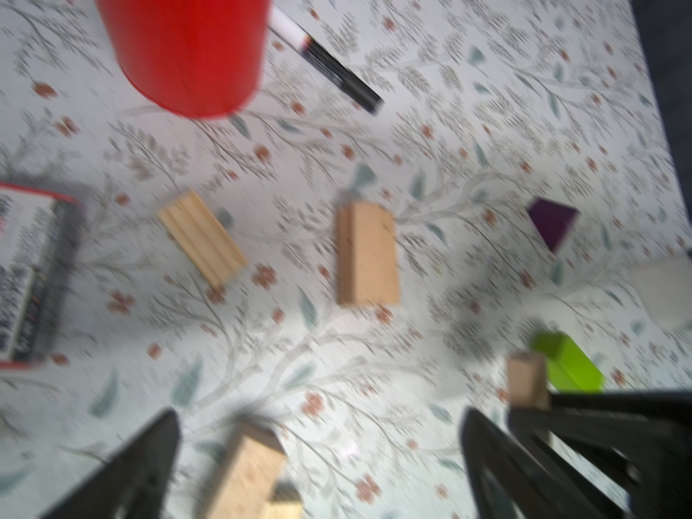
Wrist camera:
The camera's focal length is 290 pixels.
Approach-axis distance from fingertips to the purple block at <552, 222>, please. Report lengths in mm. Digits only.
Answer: 234
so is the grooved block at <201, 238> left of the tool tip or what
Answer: Yes
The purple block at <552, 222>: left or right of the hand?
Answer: right
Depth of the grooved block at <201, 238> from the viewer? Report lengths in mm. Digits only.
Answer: 197
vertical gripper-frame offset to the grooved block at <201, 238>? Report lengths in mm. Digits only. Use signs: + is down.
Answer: -11
